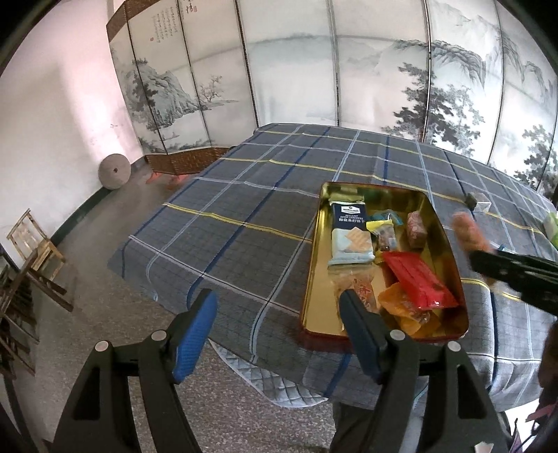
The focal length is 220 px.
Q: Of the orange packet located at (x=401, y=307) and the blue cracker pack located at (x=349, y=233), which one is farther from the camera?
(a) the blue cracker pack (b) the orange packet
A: a
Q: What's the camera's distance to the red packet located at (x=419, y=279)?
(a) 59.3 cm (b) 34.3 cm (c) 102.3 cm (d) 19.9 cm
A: d
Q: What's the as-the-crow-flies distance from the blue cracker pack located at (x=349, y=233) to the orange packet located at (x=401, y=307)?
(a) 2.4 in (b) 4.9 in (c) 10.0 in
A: b
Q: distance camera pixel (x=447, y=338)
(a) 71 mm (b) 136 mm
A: b
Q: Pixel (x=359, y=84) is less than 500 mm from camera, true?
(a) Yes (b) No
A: b
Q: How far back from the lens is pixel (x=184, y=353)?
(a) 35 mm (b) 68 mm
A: b
